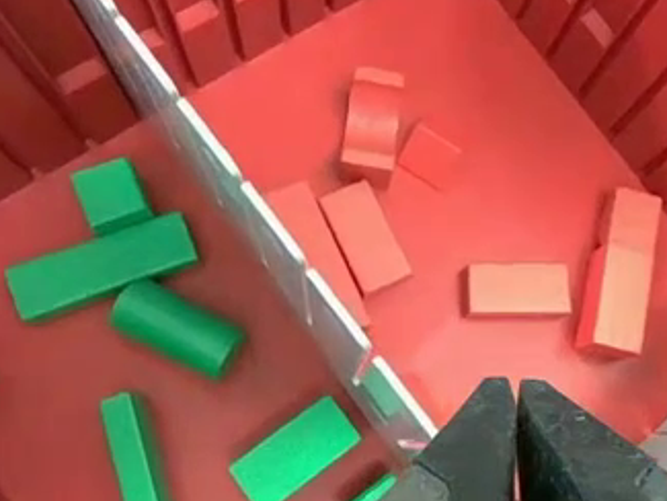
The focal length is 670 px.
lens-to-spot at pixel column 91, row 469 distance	36.2 centimetres.
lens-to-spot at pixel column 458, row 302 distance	38.6 centimetres.
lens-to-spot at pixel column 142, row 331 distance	35.7 centimetres.
